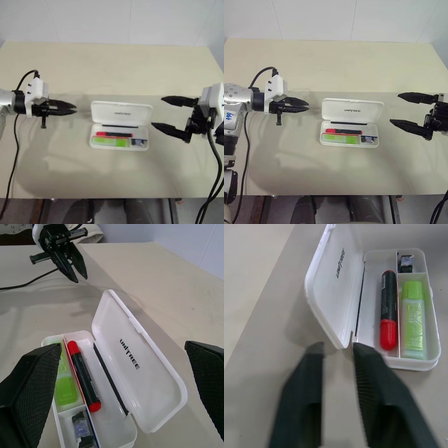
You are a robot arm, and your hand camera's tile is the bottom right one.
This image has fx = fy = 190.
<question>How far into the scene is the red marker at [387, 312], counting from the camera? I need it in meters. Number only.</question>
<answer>0.218</answer>
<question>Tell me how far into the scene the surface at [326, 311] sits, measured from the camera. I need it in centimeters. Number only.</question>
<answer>16.1</answer>
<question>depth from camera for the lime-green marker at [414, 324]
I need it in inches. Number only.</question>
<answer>8.2</answer>
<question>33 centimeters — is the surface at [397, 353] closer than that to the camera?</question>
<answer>yes</answer>
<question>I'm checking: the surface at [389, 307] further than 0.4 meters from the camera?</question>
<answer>no</answer>
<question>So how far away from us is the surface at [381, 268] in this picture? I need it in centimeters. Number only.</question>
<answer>29.5</answer>
